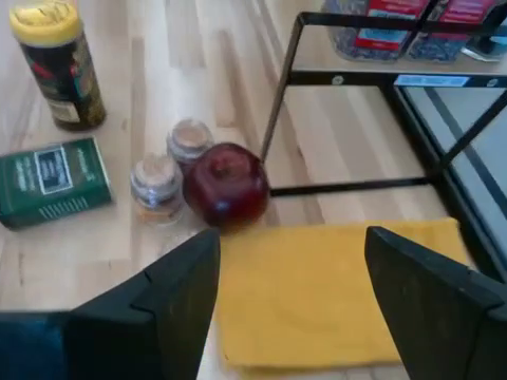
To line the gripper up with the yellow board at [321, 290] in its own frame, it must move 5 inches down.
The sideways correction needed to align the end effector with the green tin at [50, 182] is 7 inches to the left.
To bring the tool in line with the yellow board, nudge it right.
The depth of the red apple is 10 inches.
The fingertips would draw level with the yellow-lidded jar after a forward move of 7 inches.
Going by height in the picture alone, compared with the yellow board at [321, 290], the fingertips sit higher.
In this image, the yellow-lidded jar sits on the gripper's left.
